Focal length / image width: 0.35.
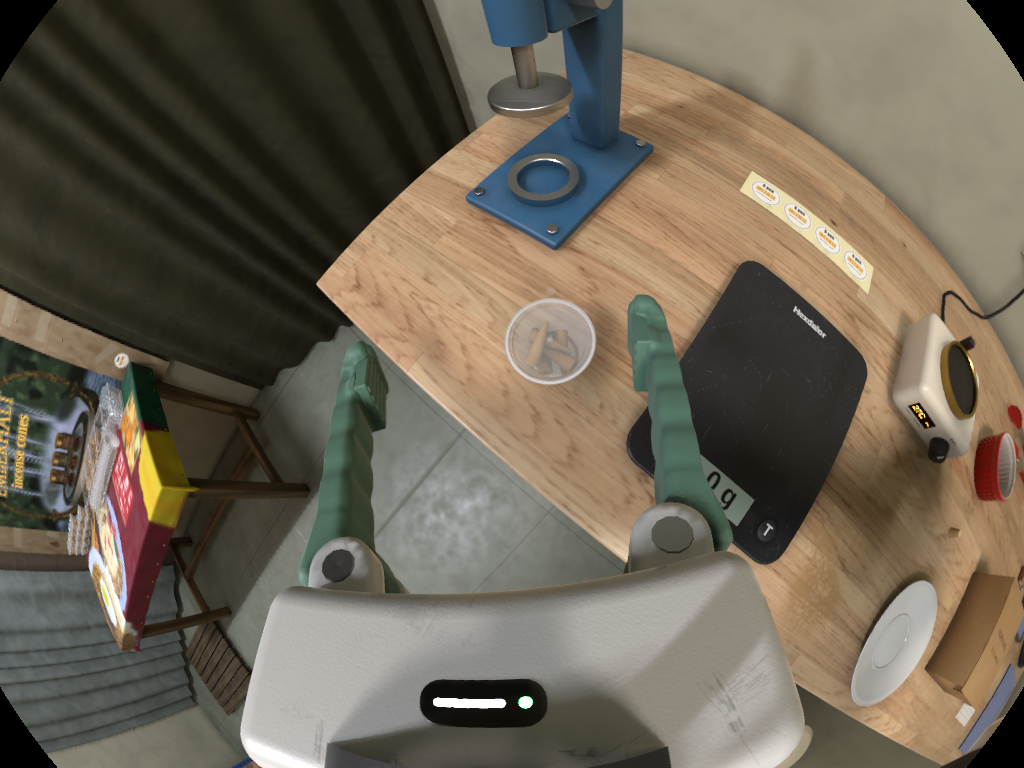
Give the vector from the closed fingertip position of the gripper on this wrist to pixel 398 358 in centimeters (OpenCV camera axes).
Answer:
(-9.8, -0.3, 14.0)

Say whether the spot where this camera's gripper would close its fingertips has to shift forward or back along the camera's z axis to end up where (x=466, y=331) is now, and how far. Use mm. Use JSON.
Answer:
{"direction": "forward", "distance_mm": 134}

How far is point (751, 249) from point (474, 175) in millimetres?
307

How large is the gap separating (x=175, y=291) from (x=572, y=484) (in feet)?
4.050

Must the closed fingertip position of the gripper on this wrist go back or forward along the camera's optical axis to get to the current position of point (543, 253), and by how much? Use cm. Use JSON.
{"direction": "forward", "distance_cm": 14.1}

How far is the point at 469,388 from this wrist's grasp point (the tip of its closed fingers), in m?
0.127

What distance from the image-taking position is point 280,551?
1.236 metres

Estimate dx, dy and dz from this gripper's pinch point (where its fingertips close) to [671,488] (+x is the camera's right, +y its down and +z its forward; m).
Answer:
(0.044, 0.046, -0.096)

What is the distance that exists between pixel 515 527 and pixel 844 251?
1125 millimetres

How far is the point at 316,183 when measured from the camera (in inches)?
31.14

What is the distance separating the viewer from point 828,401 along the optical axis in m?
0.222

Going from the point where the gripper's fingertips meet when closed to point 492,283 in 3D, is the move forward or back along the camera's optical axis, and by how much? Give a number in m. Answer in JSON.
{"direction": "forward", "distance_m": 0.142}

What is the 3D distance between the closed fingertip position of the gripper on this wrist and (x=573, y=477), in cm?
13.9

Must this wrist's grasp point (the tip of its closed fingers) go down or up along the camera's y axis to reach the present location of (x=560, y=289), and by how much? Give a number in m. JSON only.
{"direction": "up", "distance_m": 0.063}

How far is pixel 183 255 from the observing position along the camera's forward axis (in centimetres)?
66.5

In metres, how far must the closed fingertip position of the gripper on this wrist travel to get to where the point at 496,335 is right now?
0.130

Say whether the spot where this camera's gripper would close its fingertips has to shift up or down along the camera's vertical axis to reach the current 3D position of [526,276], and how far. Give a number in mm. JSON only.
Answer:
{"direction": "up", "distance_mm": 77}

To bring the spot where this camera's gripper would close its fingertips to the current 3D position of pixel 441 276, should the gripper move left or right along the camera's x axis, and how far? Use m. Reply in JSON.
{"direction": "left", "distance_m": 0.062}

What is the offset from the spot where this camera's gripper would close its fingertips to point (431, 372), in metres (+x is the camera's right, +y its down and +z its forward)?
(-0.065, 0.010, 0.131)

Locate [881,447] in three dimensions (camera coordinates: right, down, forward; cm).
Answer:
(36.3, 6.2, 21.4)
